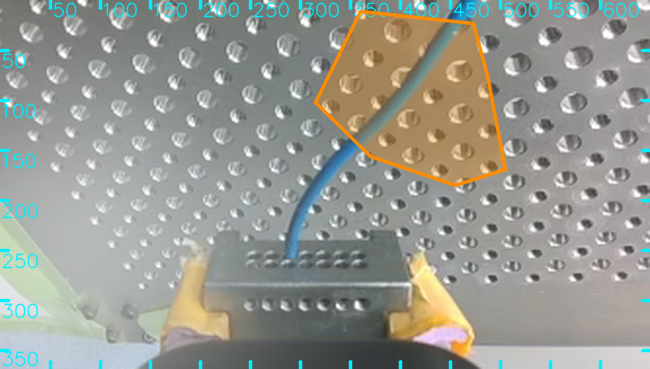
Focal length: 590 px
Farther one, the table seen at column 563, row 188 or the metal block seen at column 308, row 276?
the table
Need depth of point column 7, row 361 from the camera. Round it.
18 inches
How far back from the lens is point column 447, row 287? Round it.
13 inches
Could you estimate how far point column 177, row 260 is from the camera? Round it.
13 inches
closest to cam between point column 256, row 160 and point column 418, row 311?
point column 418, row 311
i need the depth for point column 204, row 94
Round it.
10 inches
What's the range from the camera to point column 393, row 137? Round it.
10 inches
